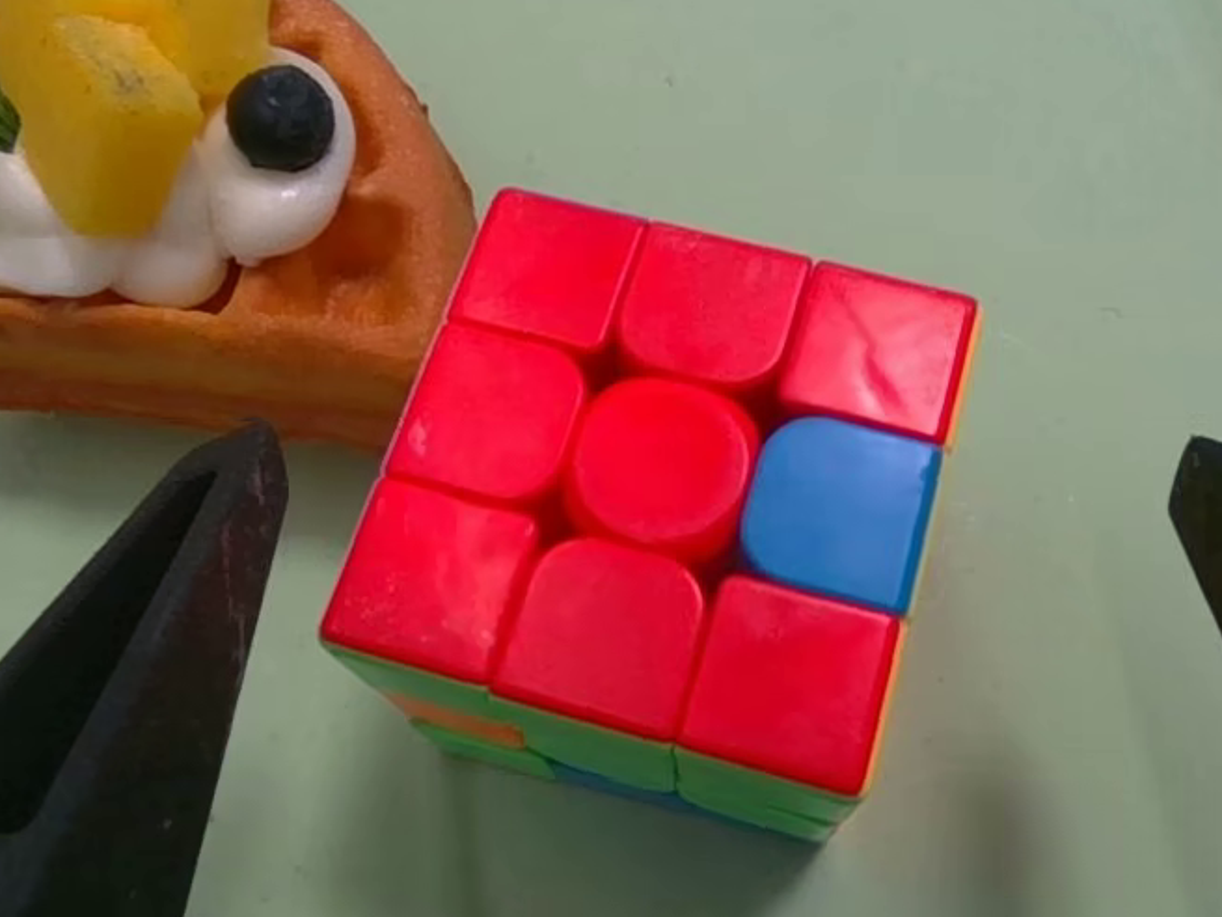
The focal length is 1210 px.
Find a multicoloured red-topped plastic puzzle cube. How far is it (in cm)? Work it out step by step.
Location: (656, 513)
Endpoints: (390, 449), (917, 574)
Size in the image = sqrt((917 - 390)^2 + (574 - 449)^2) = 542 px
True size ≈ 5.5 cm
Depth = focal length * true size / size in the image = 1210 * 5.5 / 542 = 12.3 cm
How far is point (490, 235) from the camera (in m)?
0.134
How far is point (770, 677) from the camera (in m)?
0.115
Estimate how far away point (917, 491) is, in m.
0.121
